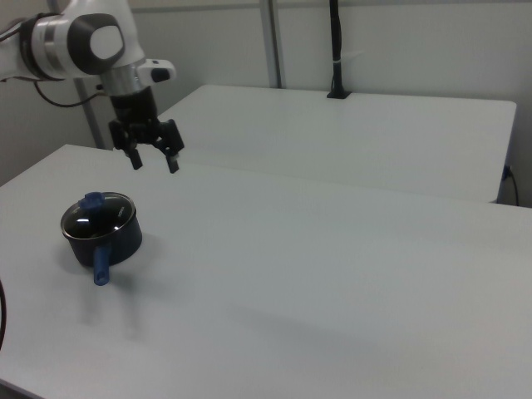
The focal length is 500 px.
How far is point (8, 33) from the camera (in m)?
0.778
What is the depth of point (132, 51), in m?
0.856
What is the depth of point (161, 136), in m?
0.958
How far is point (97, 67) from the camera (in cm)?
77.9
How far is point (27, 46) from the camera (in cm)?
77.1
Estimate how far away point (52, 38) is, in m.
0.749
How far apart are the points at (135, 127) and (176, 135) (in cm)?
8.3
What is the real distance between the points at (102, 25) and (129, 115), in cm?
17.4
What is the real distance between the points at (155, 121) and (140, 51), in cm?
12.5
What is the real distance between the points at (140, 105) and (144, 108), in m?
0.009
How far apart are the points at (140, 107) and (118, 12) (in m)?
0.162
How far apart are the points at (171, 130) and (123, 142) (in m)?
0.139
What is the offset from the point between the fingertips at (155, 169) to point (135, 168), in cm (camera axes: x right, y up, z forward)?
-4.2, 0.2, 1.2
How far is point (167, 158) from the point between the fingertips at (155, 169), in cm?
6.0
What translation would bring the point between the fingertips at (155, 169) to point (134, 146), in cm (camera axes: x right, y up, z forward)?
-4.4, 4.5, 0.4
